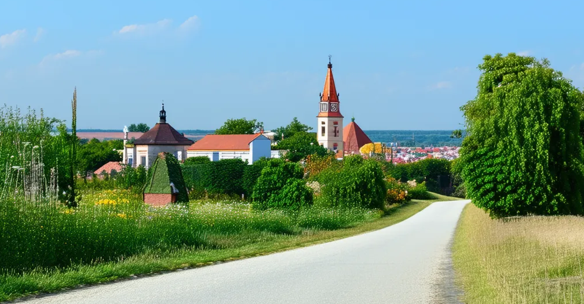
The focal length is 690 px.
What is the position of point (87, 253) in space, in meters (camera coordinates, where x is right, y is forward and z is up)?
(-4.13, 13.81, -2.05)

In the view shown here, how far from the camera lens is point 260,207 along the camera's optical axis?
97.7 feet

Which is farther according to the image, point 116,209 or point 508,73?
point 508,73

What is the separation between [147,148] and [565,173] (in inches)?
1801

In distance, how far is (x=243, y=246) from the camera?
17.4 meters

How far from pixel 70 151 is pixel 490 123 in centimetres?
1663

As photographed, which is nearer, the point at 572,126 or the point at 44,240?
the point at 44,240

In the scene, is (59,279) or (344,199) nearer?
(59,279)

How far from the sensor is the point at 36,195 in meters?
13.7

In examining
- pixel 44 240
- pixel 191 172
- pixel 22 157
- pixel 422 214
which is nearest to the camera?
pixel 44 240

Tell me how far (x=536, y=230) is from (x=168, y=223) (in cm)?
983

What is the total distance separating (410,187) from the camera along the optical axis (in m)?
52.6

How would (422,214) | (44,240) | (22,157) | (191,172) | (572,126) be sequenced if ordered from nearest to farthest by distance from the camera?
(44,240) → (22,157) → (572,126) → (422,214) → (191,172)

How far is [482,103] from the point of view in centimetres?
3078

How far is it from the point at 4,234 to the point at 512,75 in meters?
25.2

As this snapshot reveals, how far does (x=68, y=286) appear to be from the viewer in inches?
437

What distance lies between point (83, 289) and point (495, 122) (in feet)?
70.8

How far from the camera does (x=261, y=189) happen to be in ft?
103

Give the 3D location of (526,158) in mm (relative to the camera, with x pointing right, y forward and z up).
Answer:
(9510, 27805, -247)

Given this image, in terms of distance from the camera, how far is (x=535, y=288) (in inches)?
401

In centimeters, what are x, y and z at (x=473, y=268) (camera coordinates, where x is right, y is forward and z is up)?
(349, 1324, -225)

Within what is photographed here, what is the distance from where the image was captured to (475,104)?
1323 inches

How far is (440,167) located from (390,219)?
42899mm
